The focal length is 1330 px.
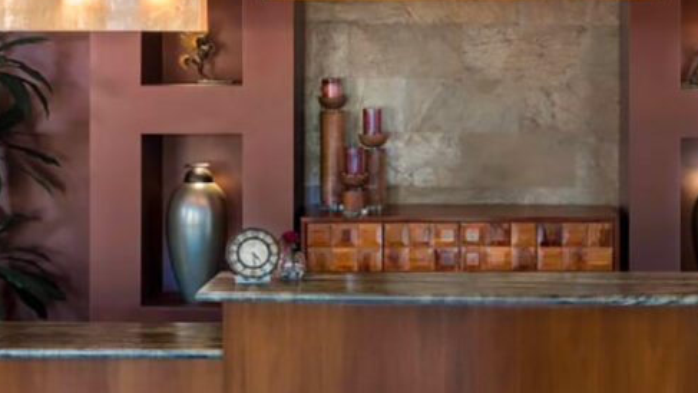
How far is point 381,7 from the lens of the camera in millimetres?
7362

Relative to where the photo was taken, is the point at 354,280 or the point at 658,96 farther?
the point at 658,96

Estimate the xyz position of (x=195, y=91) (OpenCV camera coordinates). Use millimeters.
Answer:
(-777, -537, 6881)

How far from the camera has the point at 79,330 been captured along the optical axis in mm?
4973

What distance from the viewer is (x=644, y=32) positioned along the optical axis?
21.8ft

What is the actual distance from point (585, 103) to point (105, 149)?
2579mm

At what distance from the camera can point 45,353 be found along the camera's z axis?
4.64 metres

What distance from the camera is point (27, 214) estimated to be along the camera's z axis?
23.8 feet

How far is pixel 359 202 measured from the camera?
686 cm

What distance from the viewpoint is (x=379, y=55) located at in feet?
24.2

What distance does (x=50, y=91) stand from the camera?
7.09 metres

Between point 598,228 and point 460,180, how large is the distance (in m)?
1.10

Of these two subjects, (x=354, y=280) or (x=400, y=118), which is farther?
(x=400, y=118)

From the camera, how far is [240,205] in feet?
23.9

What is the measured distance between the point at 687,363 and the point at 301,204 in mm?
3296

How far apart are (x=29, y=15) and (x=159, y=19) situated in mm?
486

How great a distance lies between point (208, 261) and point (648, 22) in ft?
8.33

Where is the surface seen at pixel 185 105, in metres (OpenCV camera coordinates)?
(-0.83, -0.46, 6.88)

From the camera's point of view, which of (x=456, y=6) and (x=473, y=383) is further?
(x=456, y=6)

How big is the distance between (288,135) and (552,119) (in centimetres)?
151

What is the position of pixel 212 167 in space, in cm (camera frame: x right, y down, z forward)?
(-74, -16, 736)
